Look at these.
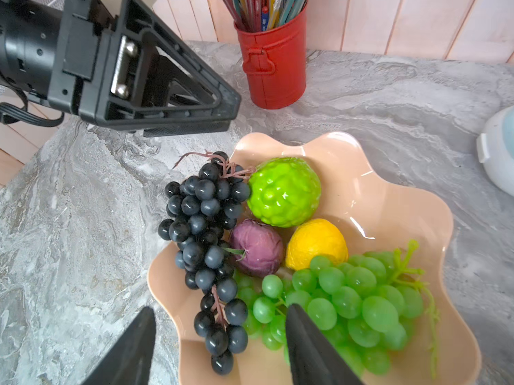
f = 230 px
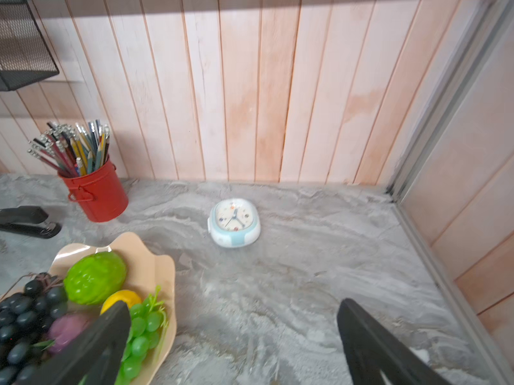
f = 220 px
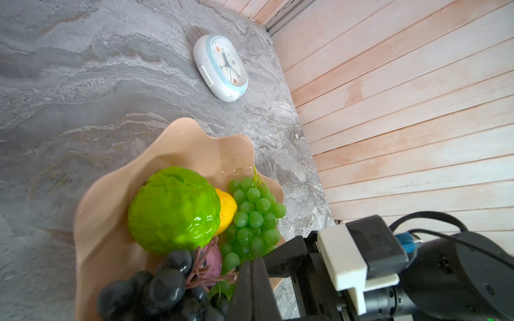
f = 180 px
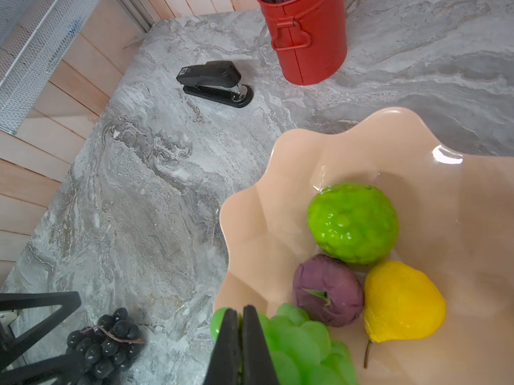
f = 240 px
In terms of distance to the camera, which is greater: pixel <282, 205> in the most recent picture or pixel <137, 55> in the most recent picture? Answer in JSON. {"answer": "pixel <137, 55> in the most recent picture"}
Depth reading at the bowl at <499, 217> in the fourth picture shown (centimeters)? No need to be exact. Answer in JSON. {"answer_cm": 18}
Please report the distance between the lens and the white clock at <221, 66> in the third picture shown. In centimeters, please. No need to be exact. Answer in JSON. {"answer_cm": 29}
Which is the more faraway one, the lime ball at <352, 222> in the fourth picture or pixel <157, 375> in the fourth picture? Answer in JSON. {"answer": "pixel <157, 375> in the fourth picture"}
